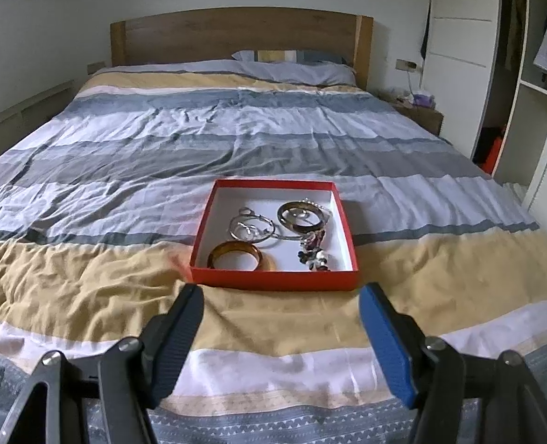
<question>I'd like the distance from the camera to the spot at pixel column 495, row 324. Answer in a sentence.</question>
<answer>The spot at pixel column 495, row 324 has a depth from the camera of 27.3 cm.</answer>
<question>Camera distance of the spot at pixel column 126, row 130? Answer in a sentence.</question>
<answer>From where the picture was taken, the spot at pixel column 126, row 130 is about 81.0 cm away.</answer>
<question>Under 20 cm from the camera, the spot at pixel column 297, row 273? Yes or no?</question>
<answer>no</answer>
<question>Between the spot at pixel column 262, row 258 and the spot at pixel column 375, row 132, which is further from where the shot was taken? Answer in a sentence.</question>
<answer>Of the spot at pixel column 375, row 132 and the spot at pixel column 262, row 258, the one farther from the camera is the spot at pixel column 375, row 132.</answer>
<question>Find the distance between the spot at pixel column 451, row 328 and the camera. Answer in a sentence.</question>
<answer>In this image, the depth of the spot at pixel column 451, row 328 is roughly 28.5 cm.</answer>
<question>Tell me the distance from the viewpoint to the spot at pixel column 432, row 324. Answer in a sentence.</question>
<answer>The spot at pixel column 432, row 324 lies at roughly 29.4 cm from the camera.</answer>
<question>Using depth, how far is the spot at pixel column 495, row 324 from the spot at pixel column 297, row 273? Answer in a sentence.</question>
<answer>The estimated distance from the spot at pixel column 297, row 273 to the spot at pixel column 495, row 324 is 27.7 cm.</answer>
